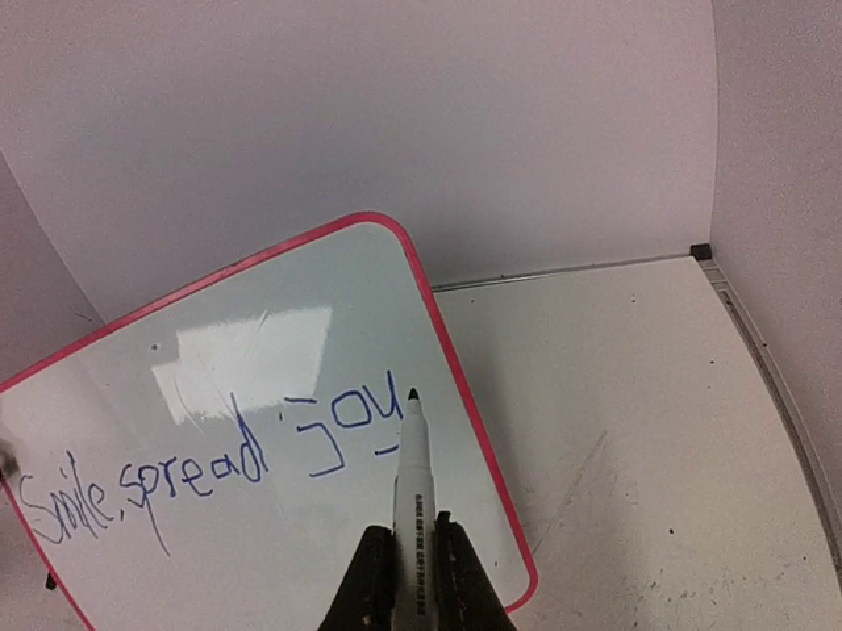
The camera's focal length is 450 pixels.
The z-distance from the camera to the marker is 10 centimetres.
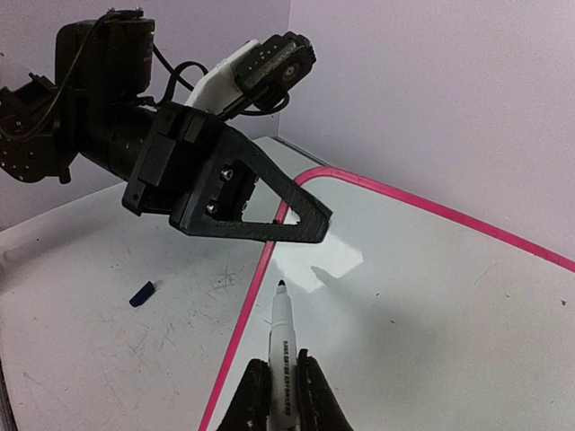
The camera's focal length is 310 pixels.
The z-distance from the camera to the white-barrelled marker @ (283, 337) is 10 centimetres.
